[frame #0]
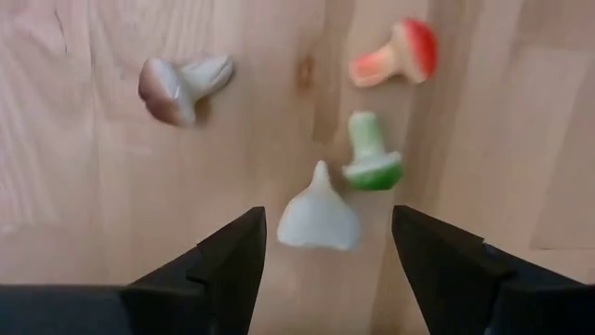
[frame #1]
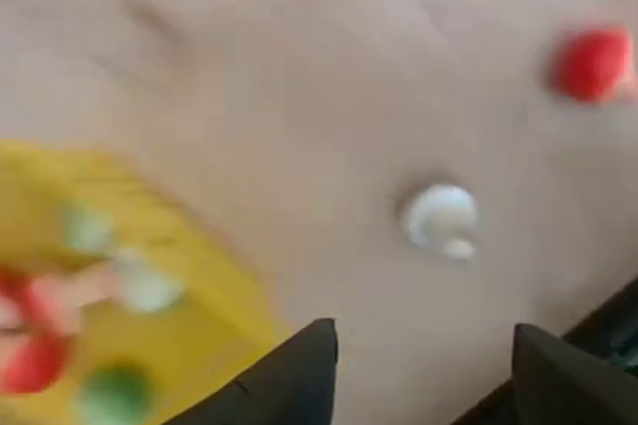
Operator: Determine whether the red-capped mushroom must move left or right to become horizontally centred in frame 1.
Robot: left
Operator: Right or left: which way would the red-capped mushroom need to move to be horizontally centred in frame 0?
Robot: left
